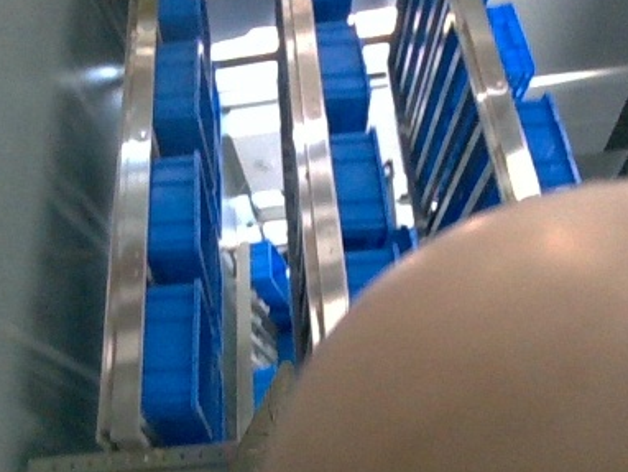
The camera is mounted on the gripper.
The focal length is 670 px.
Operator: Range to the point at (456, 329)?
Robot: 74 millimetres.
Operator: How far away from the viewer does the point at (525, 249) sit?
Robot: About 78 millimetres.
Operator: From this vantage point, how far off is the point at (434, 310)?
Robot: The depth is 77 millimetres.
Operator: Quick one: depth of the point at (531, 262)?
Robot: 76 millimetres from the camera.
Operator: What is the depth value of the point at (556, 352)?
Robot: Somewhere near 68 millimetres.
